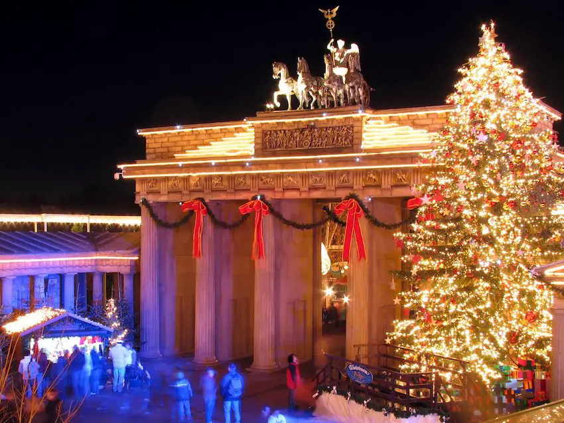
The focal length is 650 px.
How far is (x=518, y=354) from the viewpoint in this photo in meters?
15.4

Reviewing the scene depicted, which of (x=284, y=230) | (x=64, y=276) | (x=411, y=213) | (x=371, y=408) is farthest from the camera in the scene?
(x=64, y=276)

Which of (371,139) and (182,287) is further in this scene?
(182,287)

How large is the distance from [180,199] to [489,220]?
11478mm

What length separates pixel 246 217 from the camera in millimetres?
22453

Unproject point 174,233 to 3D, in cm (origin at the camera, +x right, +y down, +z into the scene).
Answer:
(-403, 82, 2427)

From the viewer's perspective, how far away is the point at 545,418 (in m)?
3.47

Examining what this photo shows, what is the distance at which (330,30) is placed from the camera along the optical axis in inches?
802

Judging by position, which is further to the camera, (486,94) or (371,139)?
(371,139)

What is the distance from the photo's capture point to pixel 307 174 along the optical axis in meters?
20.2

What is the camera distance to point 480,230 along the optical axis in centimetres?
1501

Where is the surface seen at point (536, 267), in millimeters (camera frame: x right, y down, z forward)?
(5706, 1250, 14469)

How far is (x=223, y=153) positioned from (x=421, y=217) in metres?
8.55

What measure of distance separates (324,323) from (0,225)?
50.3ft

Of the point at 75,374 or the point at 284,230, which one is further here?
the point at 284,230

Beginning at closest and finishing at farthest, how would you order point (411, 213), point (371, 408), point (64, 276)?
point (371, 408) < point (411, 213) < point (64, 276)

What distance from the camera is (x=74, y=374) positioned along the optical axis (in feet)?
55.1

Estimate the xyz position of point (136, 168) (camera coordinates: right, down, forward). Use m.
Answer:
(-5.22, -1.55, 23.12)

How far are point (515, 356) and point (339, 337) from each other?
10.7 metres

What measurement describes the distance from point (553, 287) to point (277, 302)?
1058 cm

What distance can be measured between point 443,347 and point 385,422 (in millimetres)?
2368

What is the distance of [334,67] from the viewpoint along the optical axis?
65.7 ft

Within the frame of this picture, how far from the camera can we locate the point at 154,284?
23438 millimetres
